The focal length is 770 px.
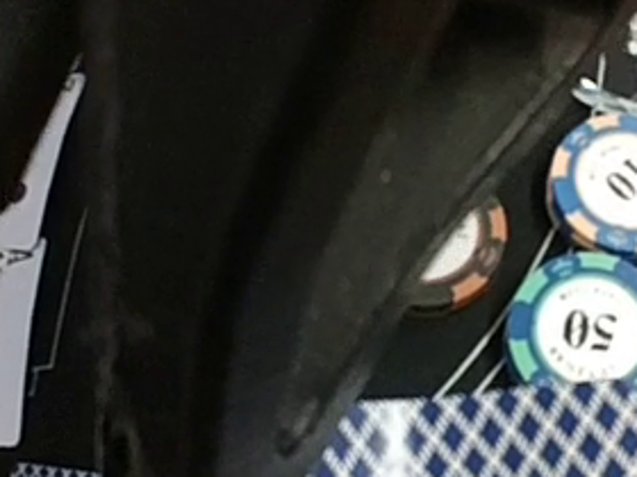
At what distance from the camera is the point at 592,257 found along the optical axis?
177mm

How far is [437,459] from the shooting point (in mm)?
73

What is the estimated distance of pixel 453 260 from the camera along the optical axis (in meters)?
0.184

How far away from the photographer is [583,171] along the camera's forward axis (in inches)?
7.35

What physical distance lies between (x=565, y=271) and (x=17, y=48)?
13.5 centimetres

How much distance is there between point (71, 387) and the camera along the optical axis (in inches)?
7.85

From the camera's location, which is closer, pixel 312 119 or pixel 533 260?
pixel 312 119

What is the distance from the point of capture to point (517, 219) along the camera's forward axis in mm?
195

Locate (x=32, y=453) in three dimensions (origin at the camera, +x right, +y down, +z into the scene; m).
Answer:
(-0.079, 0.057, 0.194)

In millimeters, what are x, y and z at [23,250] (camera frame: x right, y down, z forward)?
(-88, 3, 218)

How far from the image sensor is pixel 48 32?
9.2 centimetres

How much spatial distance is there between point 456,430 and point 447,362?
0.369 ft

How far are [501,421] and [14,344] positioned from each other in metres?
0.170

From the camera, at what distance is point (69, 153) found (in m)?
0.229

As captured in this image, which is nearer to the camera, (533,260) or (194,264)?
(194,264)

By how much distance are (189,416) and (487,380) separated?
0.469 feet

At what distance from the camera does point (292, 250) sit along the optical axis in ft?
0.137

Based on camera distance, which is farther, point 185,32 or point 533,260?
point 533,260

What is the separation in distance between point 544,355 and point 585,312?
0.015 metres

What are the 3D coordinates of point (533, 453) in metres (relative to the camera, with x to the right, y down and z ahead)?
(0.021, 0.022, 0.072)

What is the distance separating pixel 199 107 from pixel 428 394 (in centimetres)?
15.6
